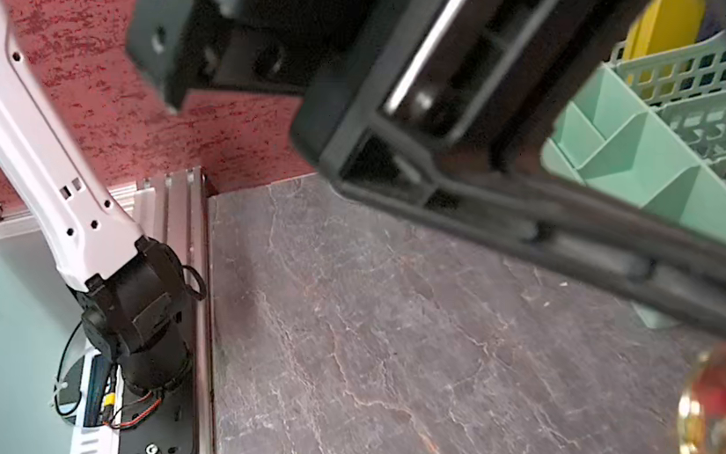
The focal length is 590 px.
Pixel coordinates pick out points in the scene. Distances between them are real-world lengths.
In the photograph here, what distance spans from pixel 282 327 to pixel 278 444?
12.3 centimetres

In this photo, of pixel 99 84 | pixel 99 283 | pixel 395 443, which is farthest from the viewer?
pixel 99 84

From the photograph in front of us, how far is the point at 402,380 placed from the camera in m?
0.53

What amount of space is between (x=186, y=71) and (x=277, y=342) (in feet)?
1.62

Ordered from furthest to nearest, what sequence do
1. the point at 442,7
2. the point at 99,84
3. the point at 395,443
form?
the point at 99,84 → the point at 395,443 → the point at 442,7

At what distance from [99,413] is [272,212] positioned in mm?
297

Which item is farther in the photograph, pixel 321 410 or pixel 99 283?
pixel 321 410

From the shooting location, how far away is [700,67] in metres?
0.71

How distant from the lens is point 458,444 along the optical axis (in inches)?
18.91

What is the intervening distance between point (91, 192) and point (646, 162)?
0.51 meters

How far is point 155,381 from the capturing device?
1.650 ft

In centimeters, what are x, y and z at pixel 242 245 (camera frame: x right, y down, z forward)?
(-14.1, 2.0, 66.6)

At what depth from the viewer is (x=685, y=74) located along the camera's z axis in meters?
0.71

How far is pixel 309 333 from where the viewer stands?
571 mm

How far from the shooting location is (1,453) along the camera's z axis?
1.582 feet

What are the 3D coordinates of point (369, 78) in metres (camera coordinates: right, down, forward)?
(0.000, -0.021, 0.097)

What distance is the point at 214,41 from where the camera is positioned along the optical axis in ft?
0.29

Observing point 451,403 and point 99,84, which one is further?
point 99,84

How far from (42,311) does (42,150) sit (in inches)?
11.86

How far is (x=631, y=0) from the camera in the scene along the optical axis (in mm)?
107

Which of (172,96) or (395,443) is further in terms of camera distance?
(395,443)

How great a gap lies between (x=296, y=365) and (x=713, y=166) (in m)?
0.38

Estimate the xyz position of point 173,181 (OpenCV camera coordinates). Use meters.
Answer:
(-0.251, -0.055, 0.758)
